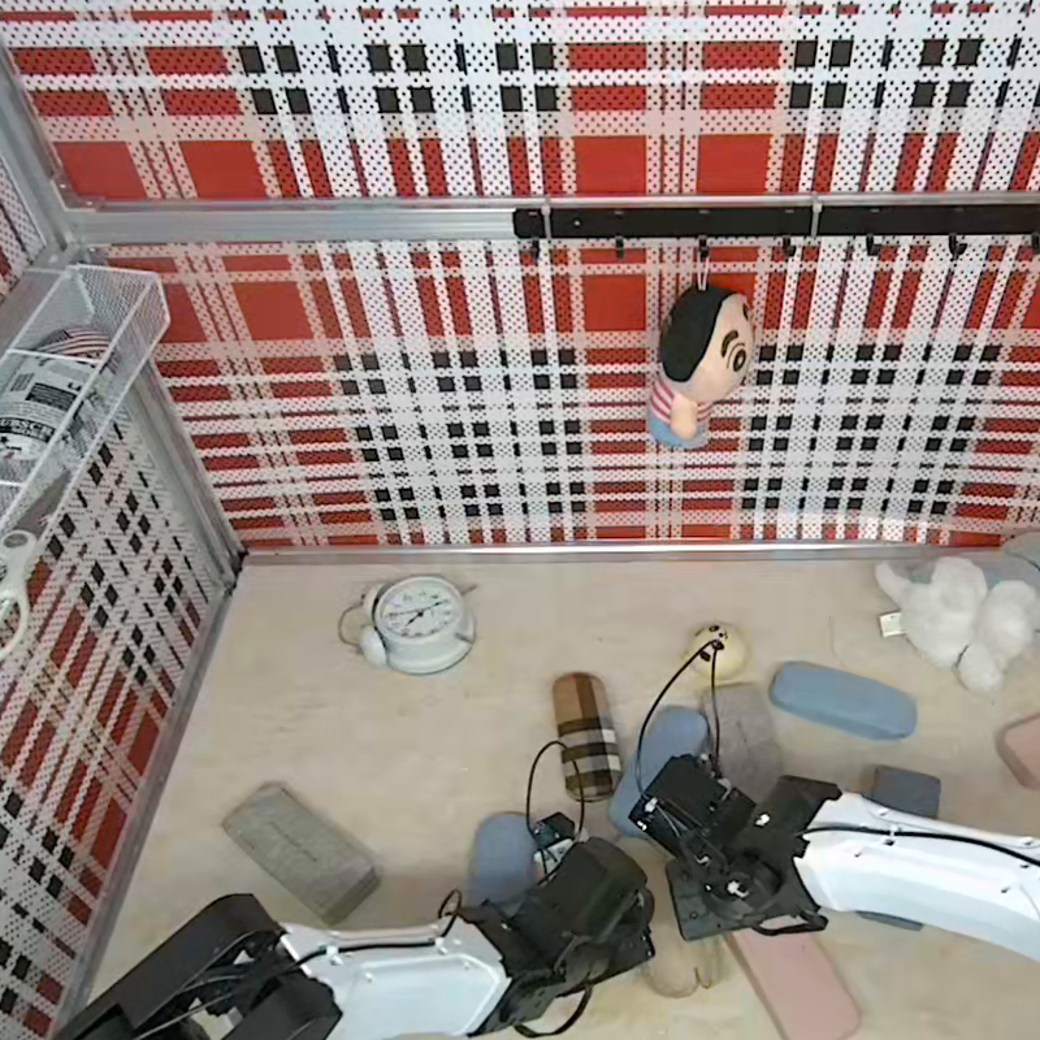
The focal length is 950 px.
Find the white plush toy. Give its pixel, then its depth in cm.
(971, 623), 106.7 cm
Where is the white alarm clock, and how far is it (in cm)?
(421, 625), 110.7 cm
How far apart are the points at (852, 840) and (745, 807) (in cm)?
12.1
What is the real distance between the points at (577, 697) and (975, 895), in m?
0.582
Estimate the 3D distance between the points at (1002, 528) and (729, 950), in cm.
69.3
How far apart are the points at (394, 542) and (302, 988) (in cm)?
88.3
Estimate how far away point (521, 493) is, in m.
1.236
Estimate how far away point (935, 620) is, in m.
1.068
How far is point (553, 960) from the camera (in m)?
0.695
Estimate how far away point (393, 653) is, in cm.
110.2
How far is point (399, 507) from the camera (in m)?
1.241
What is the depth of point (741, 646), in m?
1.133
